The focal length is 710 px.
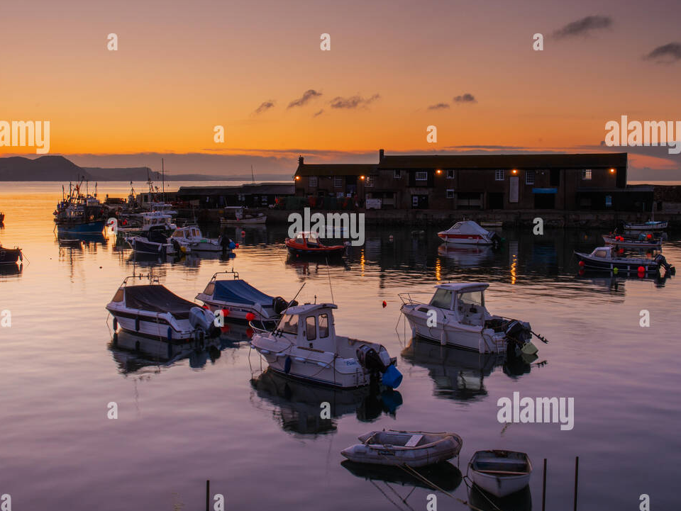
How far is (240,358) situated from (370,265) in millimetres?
33667

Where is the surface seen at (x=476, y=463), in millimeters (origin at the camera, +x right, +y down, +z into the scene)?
(3221, 4953, 16911)

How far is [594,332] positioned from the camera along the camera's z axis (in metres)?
34.5

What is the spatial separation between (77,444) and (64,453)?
772 mm

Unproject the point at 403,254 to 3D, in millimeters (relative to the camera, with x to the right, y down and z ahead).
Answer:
(6389, -132, 71833)

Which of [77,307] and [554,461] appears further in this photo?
[77,307]

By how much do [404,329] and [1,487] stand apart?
2178 centimetres

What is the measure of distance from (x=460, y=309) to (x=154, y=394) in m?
14.2

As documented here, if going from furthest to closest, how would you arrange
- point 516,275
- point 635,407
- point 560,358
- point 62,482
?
1. point 516,275
2. point 560,358
3. point 635,407
4. point 62,482

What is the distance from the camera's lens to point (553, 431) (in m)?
20.9

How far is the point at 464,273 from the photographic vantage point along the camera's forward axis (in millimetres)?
56169

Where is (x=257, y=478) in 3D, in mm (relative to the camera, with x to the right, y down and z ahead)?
(-2054, 5486, 17426)

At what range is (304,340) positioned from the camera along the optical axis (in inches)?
1014

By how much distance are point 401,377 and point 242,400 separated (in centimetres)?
544

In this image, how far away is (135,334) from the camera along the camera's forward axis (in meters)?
33.6

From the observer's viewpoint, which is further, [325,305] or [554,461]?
[325,305]

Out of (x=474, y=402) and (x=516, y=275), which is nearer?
(x=474, y=402)

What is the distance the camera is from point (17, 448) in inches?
759

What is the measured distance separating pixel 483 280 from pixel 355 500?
37.3 metres

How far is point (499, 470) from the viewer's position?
54.2ft

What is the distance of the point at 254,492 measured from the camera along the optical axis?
16567 mm

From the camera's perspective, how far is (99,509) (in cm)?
1570

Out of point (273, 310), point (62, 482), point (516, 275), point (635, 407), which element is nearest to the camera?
point (62, 482)
